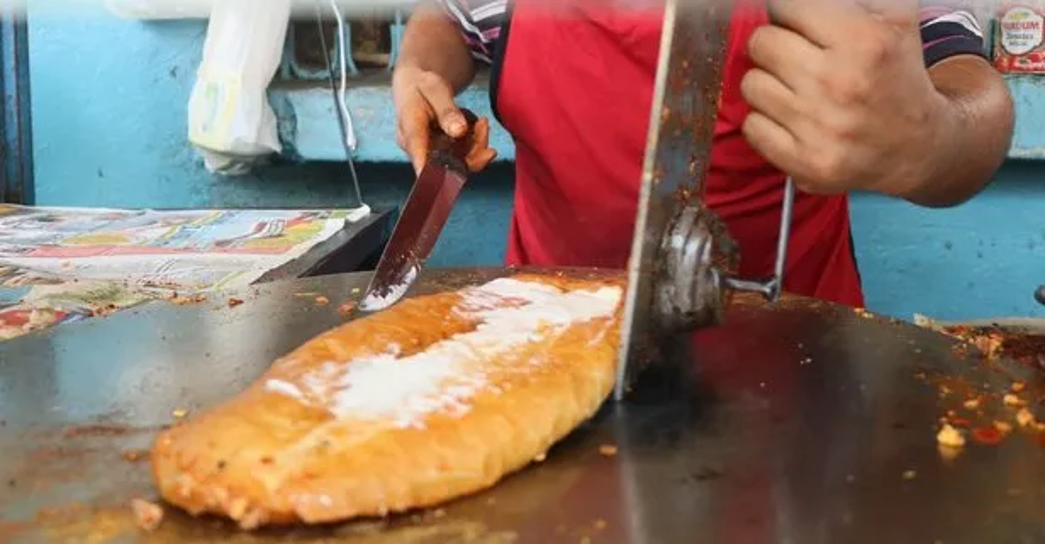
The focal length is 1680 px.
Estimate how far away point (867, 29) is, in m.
1.062
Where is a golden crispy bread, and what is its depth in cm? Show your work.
Pixel: (402, 407)
Opposite edges: (162, 492), (616, 329)
Apparent size = sqrt((616 - 162)^2 + (492 - 329)^2) = 482 px
True size ≈ 28.5 cm
Distance from the camera = focal length * true size / apparent size = 1680 * 28.5 / 482 = 99.3 cm
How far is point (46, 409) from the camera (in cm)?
107.6
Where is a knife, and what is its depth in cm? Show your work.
Pixel: (421, 217)
Opposite edges: (375, 310), (470, 112)
Apparent size = sqrt((470 - 375)^2 + (310 - 112)^2) = 220 px
True size ≈ 17.1 cm
Distance from the camera = focal length * true size / apparent size = 1680 * 17.1 / 220 = 130.6 cm
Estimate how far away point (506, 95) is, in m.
1.604
